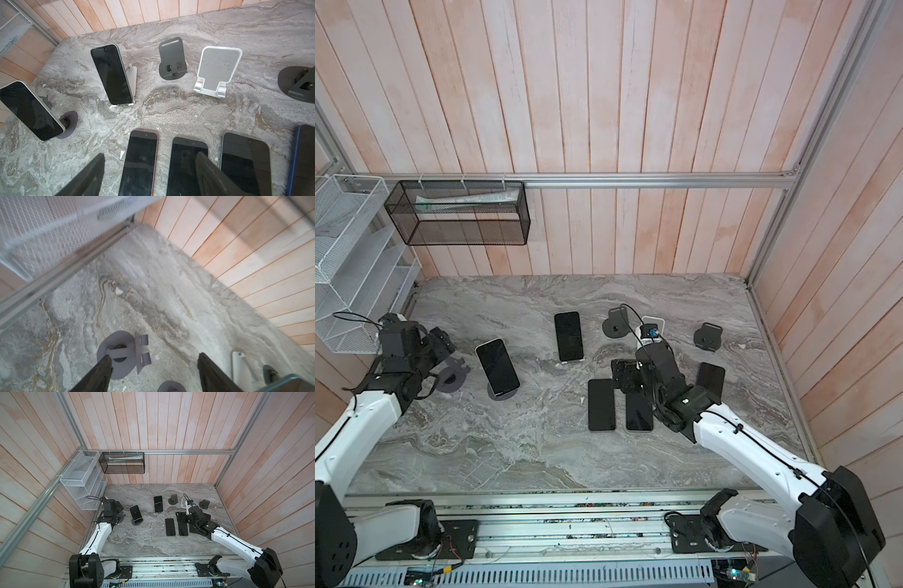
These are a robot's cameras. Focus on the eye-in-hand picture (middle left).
The forward offset of the empty grey stand at pixel 119,353 from the gripper's fingertips along the gripper's axis is 9.9 centimeters.
For the fingers to line up with the empty grey stand at pixel 119,353, the hand should shift 7.2 centimeters left.
